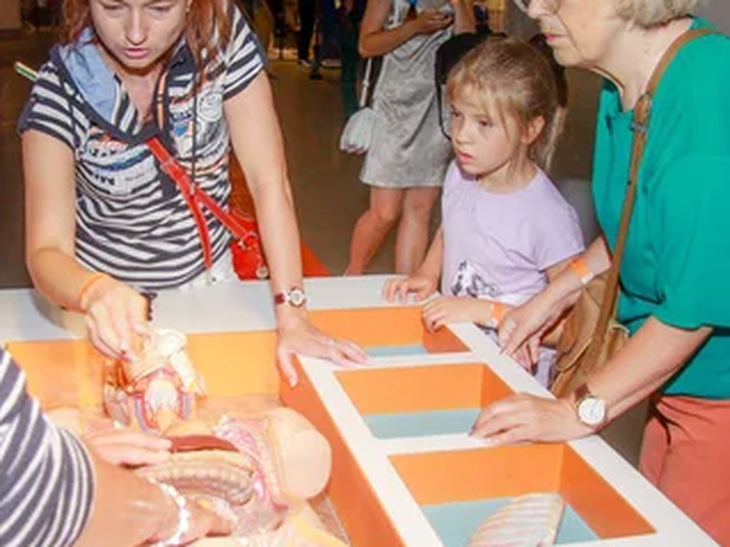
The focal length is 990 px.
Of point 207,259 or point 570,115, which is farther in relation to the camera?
point 570,115

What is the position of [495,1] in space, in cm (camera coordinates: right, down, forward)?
(73, -154, 565)

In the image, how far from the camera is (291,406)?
5.75ft

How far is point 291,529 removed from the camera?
1.17 metres

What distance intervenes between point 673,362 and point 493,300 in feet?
1.94

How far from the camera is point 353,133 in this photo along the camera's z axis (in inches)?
165

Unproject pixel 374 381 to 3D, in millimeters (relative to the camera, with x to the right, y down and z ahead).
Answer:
(14, 182, 1701)

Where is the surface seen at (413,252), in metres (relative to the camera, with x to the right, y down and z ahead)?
(0.19, -0.08, 4.00)

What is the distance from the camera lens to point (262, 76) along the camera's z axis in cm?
196

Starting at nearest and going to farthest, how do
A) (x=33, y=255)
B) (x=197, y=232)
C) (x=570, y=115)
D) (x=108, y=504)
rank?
(x=108, y=504)
(x=33, y=255)
(x=197, y=232)
(x=570, y=115)

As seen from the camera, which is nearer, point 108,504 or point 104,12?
point 108,504

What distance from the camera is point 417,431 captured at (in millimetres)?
1683

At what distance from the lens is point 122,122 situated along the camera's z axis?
6.04 feet

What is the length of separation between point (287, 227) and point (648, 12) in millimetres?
799

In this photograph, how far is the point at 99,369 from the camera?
178 centimetres

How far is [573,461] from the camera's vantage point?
1.51 m

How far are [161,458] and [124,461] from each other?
5cm

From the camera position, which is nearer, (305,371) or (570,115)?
(305,371)

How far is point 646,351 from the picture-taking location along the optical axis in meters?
1.53

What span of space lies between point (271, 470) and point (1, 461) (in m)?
0.67

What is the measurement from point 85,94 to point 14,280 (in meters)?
3.33

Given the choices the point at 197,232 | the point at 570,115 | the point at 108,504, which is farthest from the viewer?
the point at 570,115

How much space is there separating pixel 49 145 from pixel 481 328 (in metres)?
0.92
